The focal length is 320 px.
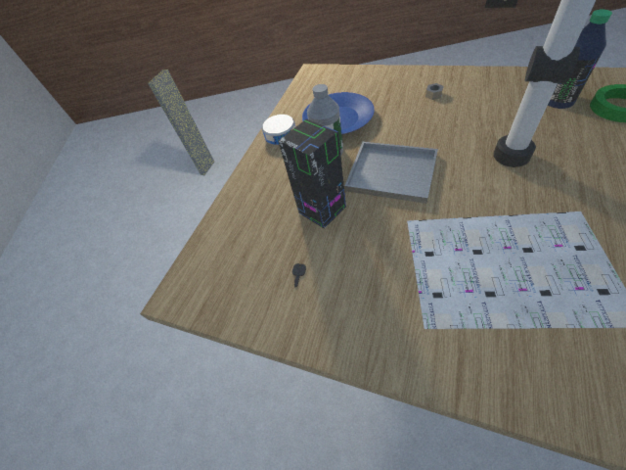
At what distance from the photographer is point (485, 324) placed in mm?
478

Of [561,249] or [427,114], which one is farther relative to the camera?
[427,114]

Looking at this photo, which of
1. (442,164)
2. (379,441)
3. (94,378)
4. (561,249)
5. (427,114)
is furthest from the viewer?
(94,378)

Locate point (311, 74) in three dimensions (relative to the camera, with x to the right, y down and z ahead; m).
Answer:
(-0.005, -0.496, 0.997)

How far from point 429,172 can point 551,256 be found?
0.866ft

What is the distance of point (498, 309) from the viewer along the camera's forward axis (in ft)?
1.601

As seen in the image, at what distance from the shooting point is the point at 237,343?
0.519m

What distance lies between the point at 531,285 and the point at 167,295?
617 mm

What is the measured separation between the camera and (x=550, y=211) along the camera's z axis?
578mm

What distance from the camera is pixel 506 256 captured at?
539mm

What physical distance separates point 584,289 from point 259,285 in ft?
1.688

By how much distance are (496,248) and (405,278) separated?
0.544 ft

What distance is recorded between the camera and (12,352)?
164.9cm

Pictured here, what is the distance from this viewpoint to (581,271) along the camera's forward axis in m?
0.504

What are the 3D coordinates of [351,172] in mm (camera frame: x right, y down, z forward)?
(83, -133, 689)

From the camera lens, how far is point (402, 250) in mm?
576

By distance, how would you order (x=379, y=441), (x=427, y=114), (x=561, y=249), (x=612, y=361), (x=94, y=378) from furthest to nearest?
1. (x=94, y=378)
2. (x=379, y=441)
3. (x=427, y=114)
4. (x=561, y=249)
5. (x=612, y=361)

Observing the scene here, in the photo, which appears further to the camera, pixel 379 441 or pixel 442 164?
pixel 379 441

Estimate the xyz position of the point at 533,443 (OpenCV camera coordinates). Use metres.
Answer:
(0.275, 0.259, 0.401)

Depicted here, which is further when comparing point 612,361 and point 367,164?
point 367,164

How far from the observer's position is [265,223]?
2.172 ft

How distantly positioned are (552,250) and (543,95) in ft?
0.850

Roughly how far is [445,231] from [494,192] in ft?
0.453
